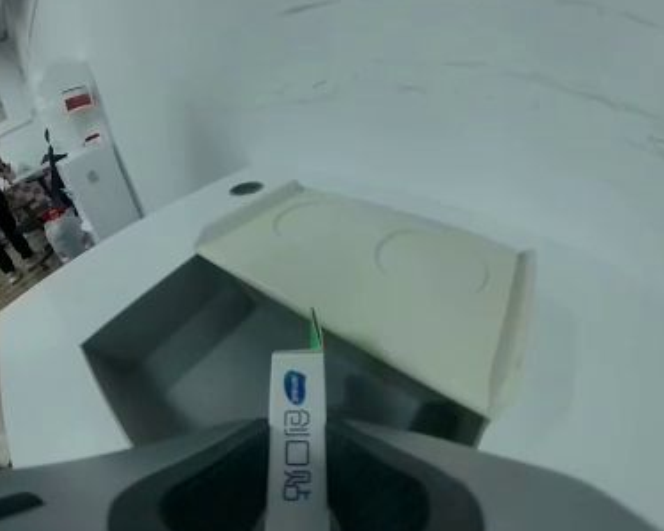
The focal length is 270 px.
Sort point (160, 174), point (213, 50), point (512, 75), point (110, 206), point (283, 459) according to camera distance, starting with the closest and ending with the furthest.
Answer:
point (283, 459) → point (512, 75) → point (213, 50) → point (160, 174) → point (110, 206)

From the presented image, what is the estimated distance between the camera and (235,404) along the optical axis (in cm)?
16.5

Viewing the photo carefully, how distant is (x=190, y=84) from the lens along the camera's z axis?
1.811 ft

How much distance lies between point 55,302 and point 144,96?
786mm

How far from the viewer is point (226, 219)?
22.3 centimetres

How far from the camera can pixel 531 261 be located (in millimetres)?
172

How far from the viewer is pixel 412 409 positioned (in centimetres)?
15.9

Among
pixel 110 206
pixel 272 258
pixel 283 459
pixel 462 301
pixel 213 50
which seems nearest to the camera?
pixel 283 459

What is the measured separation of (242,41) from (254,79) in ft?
0.265

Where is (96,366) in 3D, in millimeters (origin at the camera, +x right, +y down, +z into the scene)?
(-163, 69, 136)

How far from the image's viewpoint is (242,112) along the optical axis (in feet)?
1.725

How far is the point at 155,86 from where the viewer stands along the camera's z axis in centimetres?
62.4

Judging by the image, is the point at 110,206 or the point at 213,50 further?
the point at 110,206

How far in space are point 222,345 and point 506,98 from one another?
42.0 centimetres

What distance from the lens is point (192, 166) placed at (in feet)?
2.422

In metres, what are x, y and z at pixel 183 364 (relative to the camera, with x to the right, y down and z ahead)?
(-0.120, 0.080, 0.187)

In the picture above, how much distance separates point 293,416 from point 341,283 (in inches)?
3.59

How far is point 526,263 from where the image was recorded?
0.567ft

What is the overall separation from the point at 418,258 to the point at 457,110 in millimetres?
270

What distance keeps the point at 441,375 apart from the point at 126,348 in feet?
0.740

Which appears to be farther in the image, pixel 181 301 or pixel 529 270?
pixel 181 301

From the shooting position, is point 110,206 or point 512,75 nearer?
point 512,75

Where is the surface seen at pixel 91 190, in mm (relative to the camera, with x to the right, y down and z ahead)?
(-1158, -395, 991)
